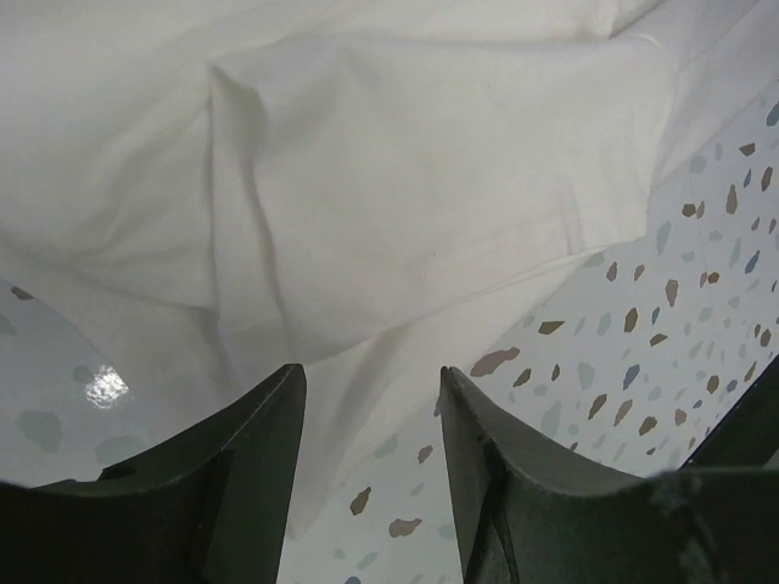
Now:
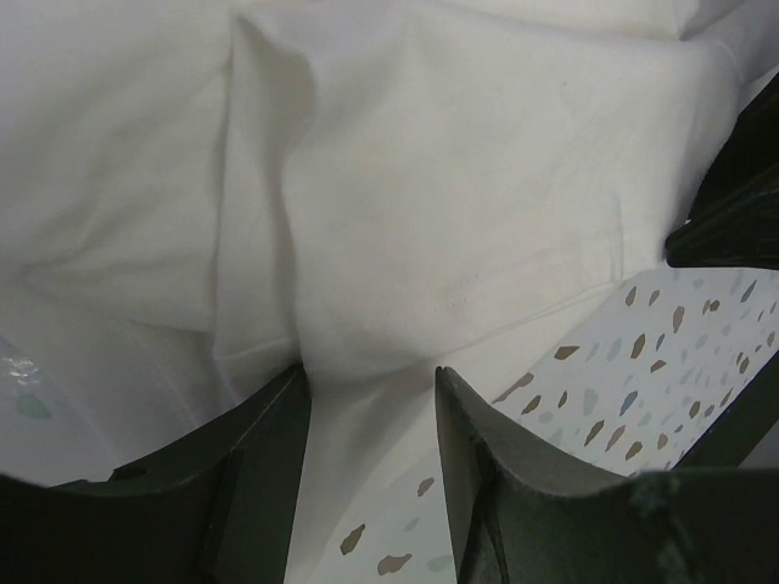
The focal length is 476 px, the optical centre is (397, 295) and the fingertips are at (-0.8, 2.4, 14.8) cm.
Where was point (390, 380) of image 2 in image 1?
[370, 345]
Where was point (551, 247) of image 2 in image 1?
[504, 227]
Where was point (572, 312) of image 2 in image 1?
[534, 283]
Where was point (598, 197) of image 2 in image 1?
[544, 181]
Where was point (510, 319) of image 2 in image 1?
[470, 291]
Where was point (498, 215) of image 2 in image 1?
[449, 204]
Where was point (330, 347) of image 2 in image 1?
[312, 316]
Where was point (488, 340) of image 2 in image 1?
[451, 308]
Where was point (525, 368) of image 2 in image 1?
[496, 336]
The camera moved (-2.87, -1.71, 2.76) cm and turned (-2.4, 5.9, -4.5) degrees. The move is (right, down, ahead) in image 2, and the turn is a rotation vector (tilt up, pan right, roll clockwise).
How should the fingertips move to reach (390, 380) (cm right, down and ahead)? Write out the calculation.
In image 1: (370, 345)
Lens distortion: small
Without the rotation = (370, 345) rotated by (2.4, -5.9, 4.5) degrees = (317, 321)
Parallax in x = 317 − 390 = -73 px
Pixels from centre = 317 − 397 = -80 px
Depth = (focal length × move right − pixels from centre × move ahead) ÷ parallax = (476 × (-2.87) − (-80) × 2.76) ÷ (-73) = (-1366.12 − (-220.8)) ÷ (-73) = -1145.32 ÷ (-73) = 15.7 cm
Right of the camera = (x − centre x) × depth ÷ focal length = (390 − 397) × 15.7 ÷ 476 = -0.2 cm
Down from the camera = (y − centre y) × depth ÷ focal length = (380 − 295) × 15.7 ÷ 476 = 2.8 cm
From the fingertips = (right, down, depth) − fingertips = (-0.2, 2.8, 15.7) − (-0.8, 2.4, 14.8) = (0.6, 0.4, 0.9) cm
Between the fingers? yes
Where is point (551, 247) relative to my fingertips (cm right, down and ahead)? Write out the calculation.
In image 1: (504, 227)
Lens distortion: small
Without the rotation = (504, 227) rotated by (2.4, -5.9, 4.5) degrees = (460, 215)
Parallax in x = 460 − 551 = -91 px
Pixels from centre = 460 − 397 = 63 px
Depth = (focal length × move right − pixels from centre × move ahead) ÷ parallax = (476 × (-2.87) − 63 × 2.76) ÷ (-91) = (-1366.12 − 173.88) ÷ (-91) = -1540 ÷ (-91) = 16.9 cm
Right of the camera = (x − centre x) × depth ÷ focal length = (551 − 397) × 16.9 ÷ 476 = 5.5 cm
Down from the camera = (y − centre y) × depth ÷ focal length = (247 − 295) × 16.9 ÷ 476 = -1.7 cm
From the fingertips = (right, down, depth) − fingertips = (5.5, -1.7, 16.9) − (-0.8, 2.4, 14.8) = (6.3, -4.1, 2.1) cm
Between the fingers? no
